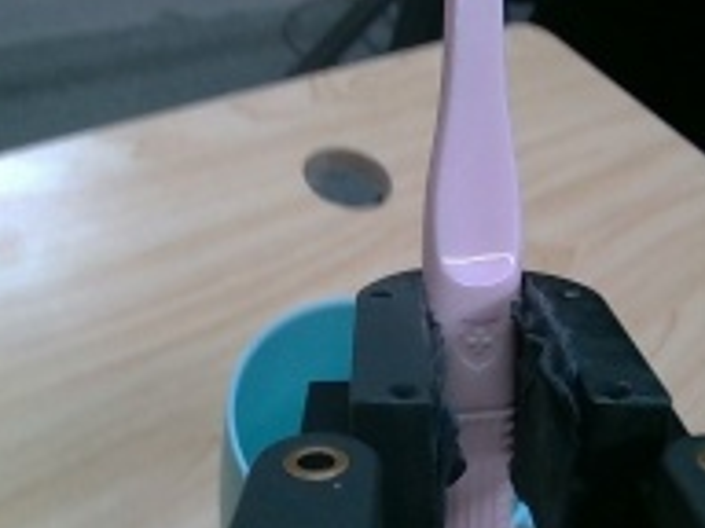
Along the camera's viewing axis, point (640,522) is 77 millimetres out.
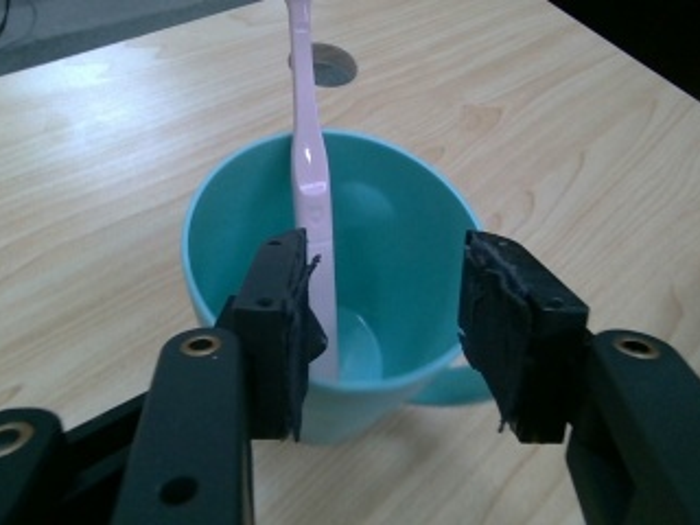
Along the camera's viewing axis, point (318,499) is 188 millimetres out.
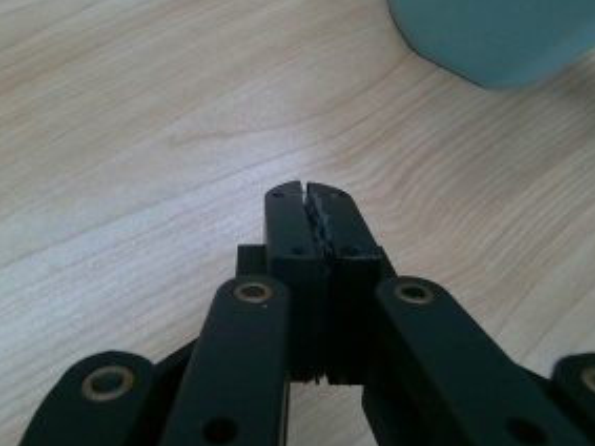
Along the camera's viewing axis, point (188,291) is 125 millimetres out.
